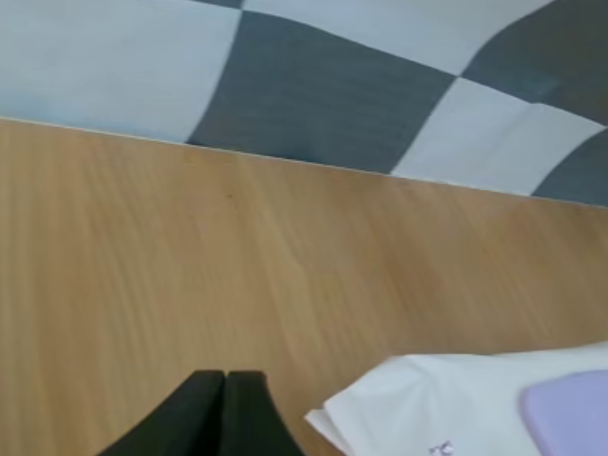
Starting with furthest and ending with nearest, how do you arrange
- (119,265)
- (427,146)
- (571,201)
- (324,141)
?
1. (571,201)
2. (427,146)
3. (324,141)
4. (119,265)

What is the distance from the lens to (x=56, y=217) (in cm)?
26.8

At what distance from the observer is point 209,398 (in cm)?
10.9

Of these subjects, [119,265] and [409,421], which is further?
[119,265]

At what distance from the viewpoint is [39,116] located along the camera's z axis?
304mm

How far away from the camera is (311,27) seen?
315 millimetres

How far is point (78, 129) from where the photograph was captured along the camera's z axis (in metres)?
0.31

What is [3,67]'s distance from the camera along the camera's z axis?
0.28m

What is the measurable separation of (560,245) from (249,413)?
41.7 centimetres

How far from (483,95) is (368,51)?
0.10 metres

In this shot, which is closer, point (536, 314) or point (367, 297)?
point (367, 297)

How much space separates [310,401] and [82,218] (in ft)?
0.44

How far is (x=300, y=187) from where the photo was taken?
358 millimetres

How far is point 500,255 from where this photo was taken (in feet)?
1.36

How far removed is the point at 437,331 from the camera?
1.119 feet

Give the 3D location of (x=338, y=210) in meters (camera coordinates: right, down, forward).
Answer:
(0.020, -0.010, 0.362)

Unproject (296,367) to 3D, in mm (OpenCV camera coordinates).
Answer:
(-4, 65, 280)

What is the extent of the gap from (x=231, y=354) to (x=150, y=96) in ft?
0.47

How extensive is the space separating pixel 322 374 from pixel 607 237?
0.34 m

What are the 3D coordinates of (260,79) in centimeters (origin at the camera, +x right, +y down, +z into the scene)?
(-2.4, -8.1, 33.2)

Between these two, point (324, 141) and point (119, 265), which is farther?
point (324, 141)

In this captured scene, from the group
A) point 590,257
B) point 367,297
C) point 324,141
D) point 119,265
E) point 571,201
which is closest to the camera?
point 119,265

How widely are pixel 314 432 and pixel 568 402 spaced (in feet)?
0.35
